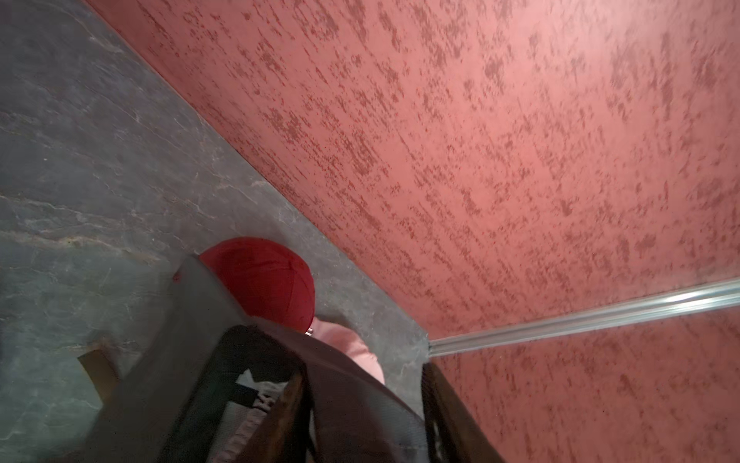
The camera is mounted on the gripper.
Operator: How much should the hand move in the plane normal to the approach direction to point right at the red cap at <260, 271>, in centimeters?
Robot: 13.8 centimeters left / 10.9 centimeters down.
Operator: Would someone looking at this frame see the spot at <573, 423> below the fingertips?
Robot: Yes.
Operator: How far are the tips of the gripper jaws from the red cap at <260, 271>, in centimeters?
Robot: Roughly 27.9 centimeters.
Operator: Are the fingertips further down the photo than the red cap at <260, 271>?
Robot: Yes.
